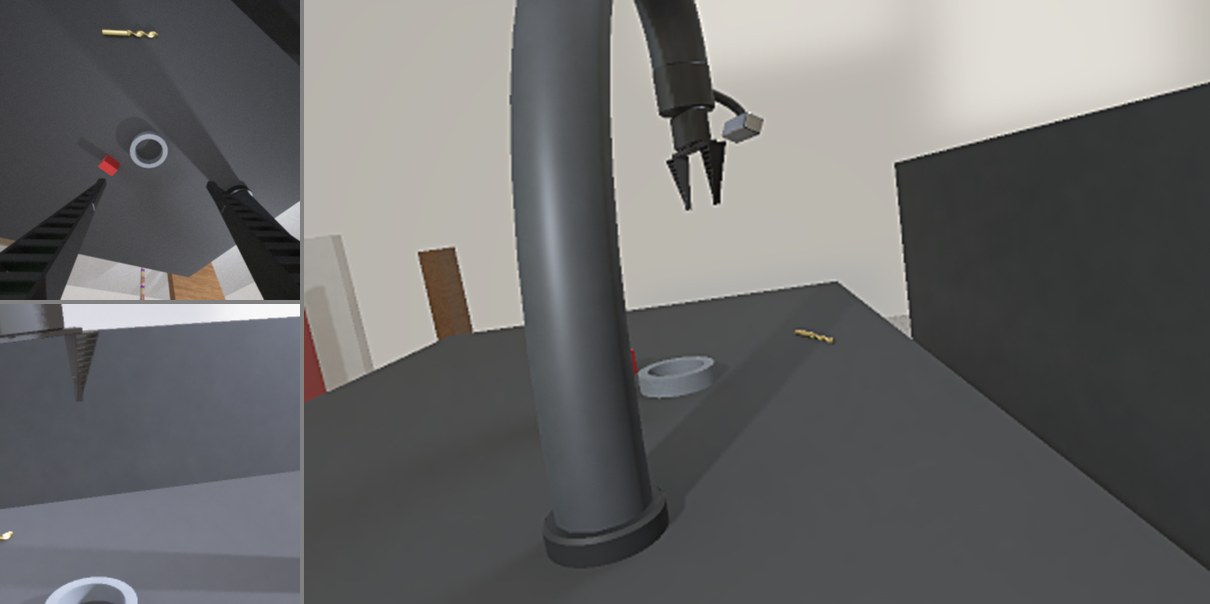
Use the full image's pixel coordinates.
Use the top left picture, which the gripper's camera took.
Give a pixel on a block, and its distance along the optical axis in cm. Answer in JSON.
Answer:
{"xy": [109, 165], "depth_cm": 32.6}

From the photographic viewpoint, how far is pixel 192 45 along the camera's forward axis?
0.814ft

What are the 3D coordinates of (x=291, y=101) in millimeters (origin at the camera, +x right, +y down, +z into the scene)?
(354, -121, 302)

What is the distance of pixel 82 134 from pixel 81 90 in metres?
0.109

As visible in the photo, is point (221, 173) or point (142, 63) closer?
point (142, 63)

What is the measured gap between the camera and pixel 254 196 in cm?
44.6

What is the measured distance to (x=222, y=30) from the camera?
240mm

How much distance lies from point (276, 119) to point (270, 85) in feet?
0.302

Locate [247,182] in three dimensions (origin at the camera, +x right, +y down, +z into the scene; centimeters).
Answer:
(33.4, 11.1, 41.4)

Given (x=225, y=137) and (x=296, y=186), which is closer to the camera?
(x=225, y=137)

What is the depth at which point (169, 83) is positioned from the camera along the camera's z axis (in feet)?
0.908

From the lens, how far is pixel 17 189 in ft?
1.308

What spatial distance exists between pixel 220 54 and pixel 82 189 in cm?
52.5

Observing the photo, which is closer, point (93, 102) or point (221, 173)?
point (93, 102)

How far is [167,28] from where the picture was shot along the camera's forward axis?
9.27 inches

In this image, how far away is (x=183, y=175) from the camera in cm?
39.3

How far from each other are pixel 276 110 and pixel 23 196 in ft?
2.642

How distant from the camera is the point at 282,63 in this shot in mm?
266
